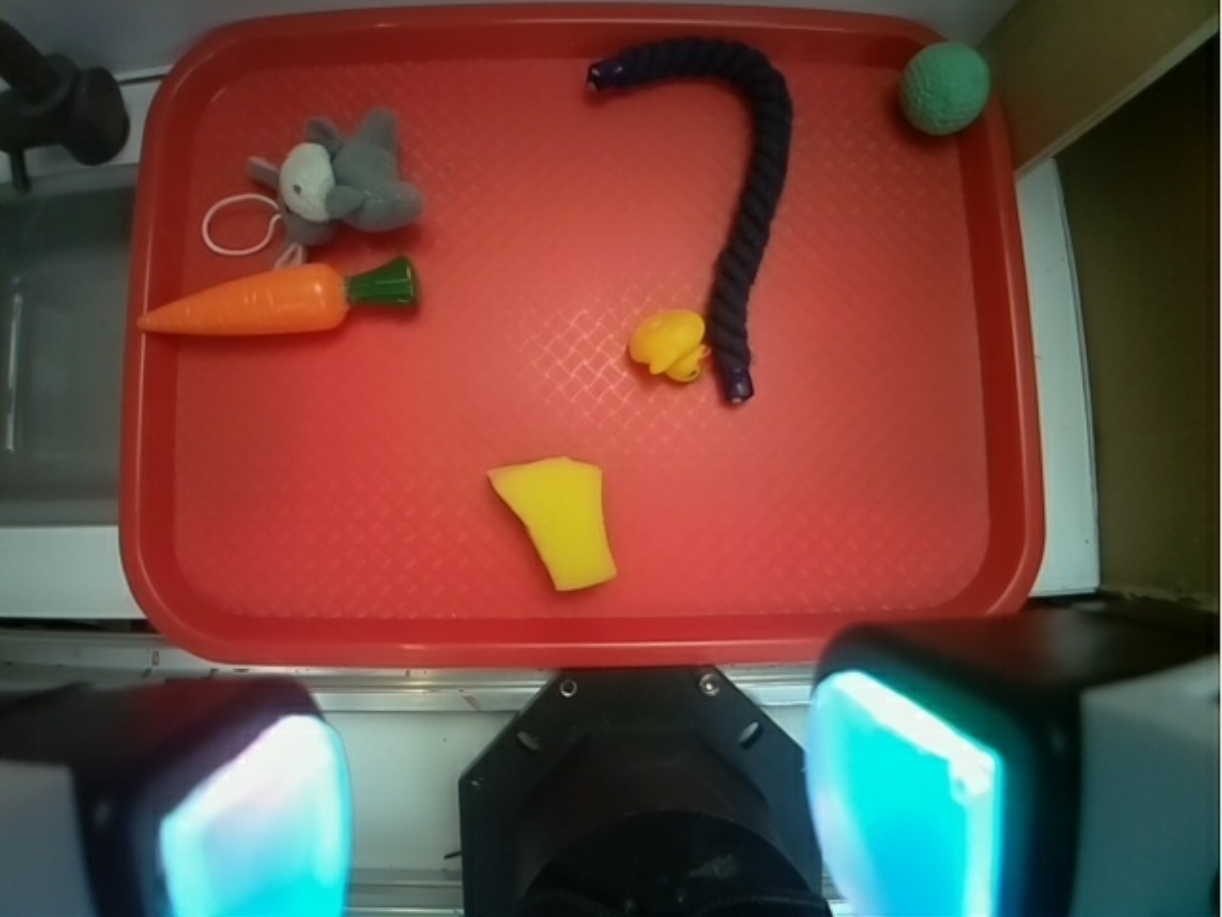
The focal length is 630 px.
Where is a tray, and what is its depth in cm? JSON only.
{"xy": [575, 612], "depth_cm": 28.1}
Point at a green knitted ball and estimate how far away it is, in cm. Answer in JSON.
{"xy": [946, 86], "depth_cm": 27.6}
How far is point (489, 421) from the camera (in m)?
0.291
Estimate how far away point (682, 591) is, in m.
0.283
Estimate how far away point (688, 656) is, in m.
0.269
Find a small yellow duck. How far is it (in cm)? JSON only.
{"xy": [667, 344], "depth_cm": 27.9}
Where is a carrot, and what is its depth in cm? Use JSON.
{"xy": [277, 298], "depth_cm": 27.2}
